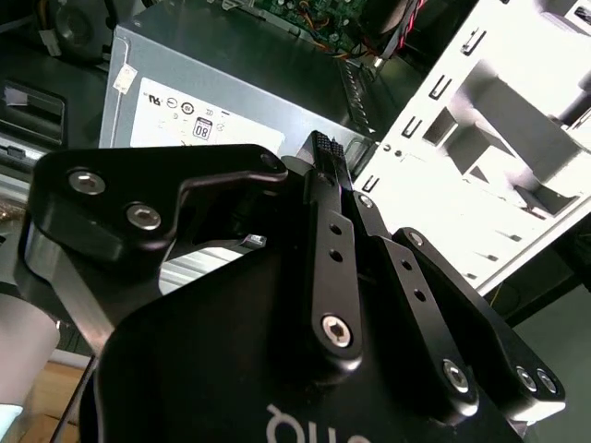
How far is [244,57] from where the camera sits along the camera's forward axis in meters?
0.210

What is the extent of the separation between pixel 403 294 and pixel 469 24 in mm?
127

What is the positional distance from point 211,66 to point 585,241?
189.8 cm

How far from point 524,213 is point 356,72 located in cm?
28.5

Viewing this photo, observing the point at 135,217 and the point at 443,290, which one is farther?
the point at 443,290

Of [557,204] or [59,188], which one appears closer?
[59,188]

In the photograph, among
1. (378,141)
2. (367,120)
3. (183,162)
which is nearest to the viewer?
(183,162)

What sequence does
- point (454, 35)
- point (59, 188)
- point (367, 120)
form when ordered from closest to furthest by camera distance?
point (59, 188) → point (454, 35) → point (367, 120)

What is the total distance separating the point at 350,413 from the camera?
0.065m

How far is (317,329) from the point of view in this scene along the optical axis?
0.215 feet

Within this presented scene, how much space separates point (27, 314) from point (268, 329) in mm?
417

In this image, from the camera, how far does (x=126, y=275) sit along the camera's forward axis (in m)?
0.075

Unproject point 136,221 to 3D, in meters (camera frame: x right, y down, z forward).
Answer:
(-0.031, 0.000, 0.073)

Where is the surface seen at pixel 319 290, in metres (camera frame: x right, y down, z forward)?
(0.005, 0.014, 0.076)

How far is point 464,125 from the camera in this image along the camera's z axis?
0.359 m

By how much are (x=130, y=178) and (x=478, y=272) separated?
1.699 feet

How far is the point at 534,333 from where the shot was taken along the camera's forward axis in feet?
6.003

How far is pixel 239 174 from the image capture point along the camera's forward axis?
10.5 centimetres

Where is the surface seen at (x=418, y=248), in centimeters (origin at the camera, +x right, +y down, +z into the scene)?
(4.2, 1.0, 12.3)

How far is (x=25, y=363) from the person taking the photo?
372mm

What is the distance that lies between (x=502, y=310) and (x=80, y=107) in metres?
2.079

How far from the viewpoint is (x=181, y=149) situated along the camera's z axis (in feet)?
0.330

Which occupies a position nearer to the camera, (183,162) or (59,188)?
(59,188)
